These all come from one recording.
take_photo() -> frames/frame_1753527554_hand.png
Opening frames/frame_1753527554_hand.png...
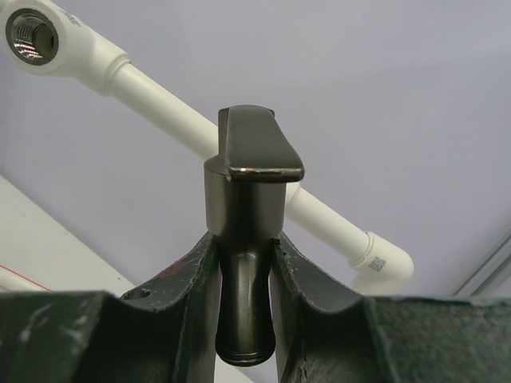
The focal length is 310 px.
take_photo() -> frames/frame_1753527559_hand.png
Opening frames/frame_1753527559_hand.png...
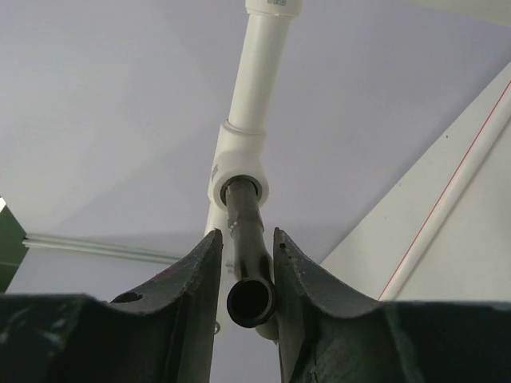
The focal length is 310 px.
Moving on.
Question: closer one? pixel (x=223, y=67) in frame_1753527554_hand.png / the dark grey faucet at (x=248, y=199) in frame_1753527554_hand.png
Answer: the dark grey faucet at (x=248, y=199) in frame_1753527554_hand.png

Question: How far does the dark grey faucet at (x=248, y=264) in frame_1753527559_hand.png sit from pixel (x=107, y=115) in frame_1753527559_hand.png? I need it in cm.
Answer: 55.7 centimetres

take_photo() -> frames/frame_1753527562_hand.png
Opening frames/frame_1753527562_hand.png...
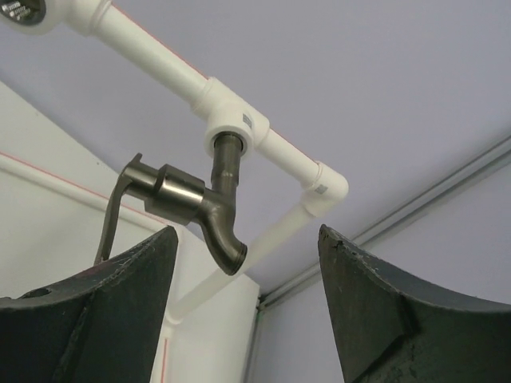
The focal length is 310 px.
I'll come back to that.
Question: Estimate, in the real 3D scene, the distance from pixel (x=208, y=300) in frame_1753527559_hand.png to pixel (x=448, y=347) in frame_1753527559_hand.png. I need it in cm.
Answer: 6.8 centimetres

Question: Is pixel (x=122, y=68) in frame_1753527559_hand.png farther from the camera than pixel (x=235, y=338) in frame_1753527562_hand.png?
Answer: no

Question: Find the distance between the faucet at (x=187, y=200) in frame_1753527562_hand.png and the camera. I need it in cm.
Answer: 17.4 centimetres

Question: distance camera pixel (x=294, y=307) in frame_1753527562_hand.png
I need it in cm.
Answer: 71.5 centimetres

